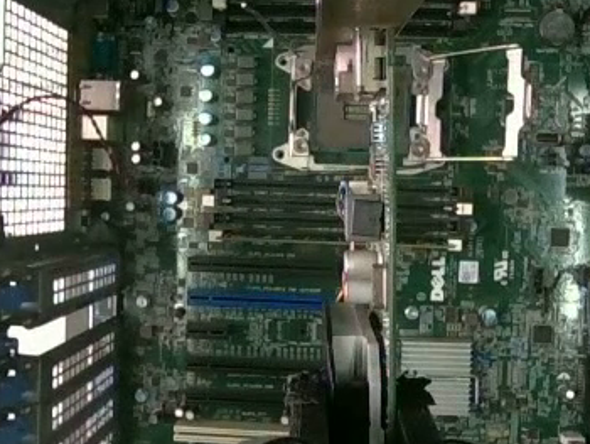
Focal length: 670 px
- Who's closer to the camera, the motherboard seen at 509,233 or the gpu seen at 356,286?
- The nearer to the camera, of the motherboard seen at 509,233 and the gpu seen at 356,286, is the gpu.
